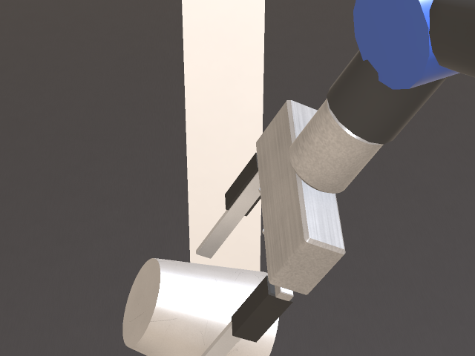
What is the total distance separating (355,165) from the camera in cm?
52.5

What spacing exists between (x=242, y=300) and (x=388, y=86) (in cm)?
20.3

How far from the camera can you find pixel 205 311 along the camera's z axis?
61.2cm

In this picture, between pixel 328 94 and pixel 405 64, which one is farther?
pixel 328 94

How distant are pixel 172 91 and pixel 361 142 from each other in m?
2.553

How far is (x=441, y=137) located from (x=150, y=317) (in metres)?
2.296

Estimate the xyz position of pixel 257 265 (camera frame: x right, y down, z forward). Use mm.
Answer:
(28, 121, 1318)

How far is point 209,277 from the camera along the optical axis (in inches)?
24.69

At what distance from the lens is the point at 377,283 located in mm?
2233

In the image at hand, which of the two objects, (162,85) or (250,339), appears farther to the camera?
(162,85)

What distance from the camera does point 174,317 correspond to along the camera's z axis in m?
0.606

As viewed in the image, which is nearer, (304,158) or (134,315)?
(304,158)

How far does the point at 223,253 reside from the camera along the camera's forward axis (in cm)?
130.4

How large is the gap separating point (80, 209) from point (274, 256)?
1.998 meters

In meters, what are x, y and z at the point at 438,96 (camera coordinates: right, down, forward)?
(0.631, -0.258, 3.014)

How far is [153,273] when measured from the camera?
627mm

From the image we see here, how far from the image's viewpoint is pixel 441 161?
2688 mm
